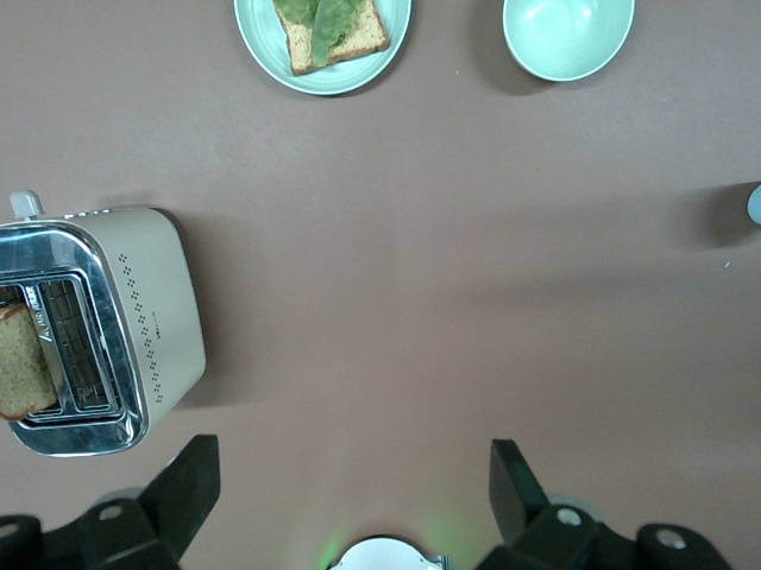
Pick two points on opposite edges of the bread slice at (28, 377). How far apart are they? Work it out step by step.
Actual size: about 10.2 cm
Edges: (28, 311), (28, 413)
Apparent size = 413 - 311 = 102 px
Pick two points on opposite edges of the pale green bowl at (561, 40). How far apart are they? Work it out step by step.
Actual size: about 12.1 cm
Edges: (507, 40), (623, 40)
Apparent size = 623 - 507 = 116 px
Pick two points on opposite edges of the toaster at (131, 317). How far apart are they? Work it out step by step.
Actual size: about 17.8 cm
Edges: (35, 325), (197, 312)
Apparent size = sqrt((197 - 35)^2 + (325 - 312)^2) = 163 px
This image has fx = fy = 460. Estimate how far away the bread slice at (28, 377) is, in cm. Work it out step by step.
Distance from the camera = focal length * actual size / apparent size = 460 * 10.2 / 102 = 46.0 cm
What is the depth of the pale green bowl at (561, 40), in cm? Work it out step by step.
Distance from the camera = focal length * actual size / apparent size = 460 * 12.1 / 116 = 48.0 cm
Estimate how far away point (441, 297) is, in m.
0.615
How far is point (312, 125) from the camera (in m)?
0.565
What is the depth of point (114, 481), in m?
0.705
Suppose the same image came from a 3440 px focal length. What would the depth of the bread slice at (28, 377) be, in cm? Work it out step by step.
Distance from the camera = focal length * actual size / apparent size = 3440 * 10.2 / 102 = 344.0 cm
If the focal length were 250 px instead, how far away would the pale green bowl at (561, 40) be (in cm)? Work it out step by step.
Distance from the camera = focal length * actual size / apparent size = 250 * 12.1 / 116 = 26.1 cm
